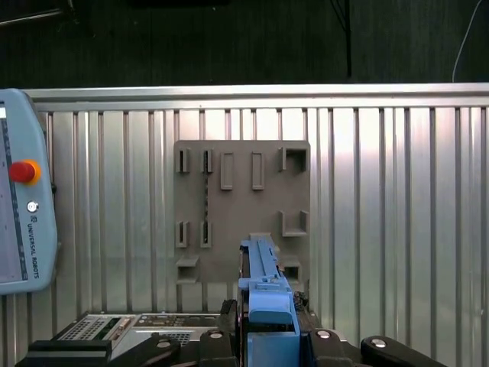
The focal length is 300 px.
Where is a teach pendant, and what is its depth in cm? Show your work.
Location: (24, 199)
Edges: (29, 98), (29, 291)
Span in pixels = 291 − 98 = 193 px
True span ≈ 27.9 cm
Depth = focal length × true span ÷ span in pixels = 300 × 27.9 ÷ 193 = 43.4 cm
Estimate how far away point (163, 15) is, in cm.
129.1
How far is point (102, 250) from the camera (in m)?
0.469
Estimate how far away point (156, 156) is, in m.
0.466
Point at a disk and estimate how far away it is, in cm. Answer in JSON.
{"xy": [264, 290], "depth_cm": 13.6}
